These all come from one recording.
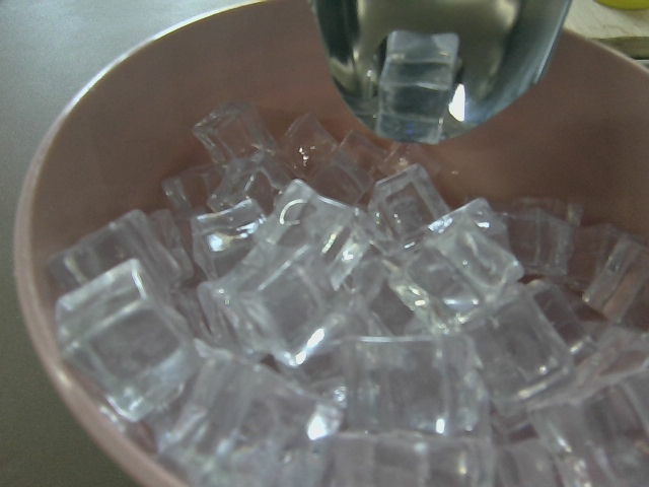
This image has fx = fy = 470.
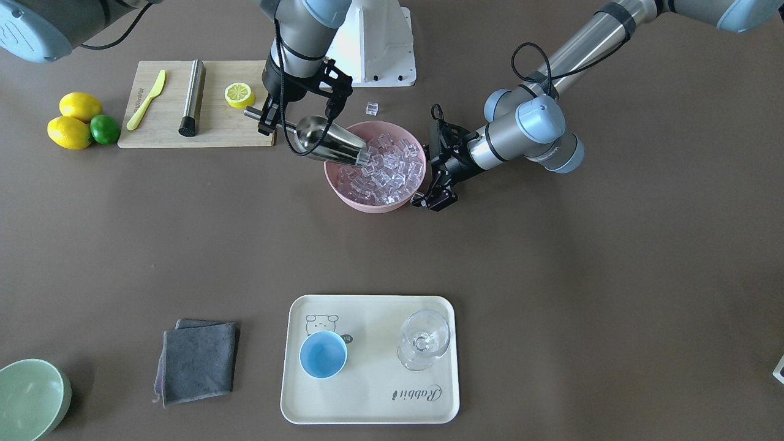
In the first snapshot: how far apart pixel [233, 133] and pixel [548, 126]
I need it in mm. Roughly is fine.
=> 134
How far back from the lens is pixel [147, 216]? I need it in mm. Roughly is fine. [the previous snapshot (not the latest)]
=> 165
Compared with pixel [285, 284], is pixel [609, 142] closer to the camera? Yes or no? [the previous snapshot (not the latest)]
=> no
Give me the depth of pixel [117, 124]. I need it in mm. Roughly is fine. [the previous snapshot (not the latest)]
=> 165
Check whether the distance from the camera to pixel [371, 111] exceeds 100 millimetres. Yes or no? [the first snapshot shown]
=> yes
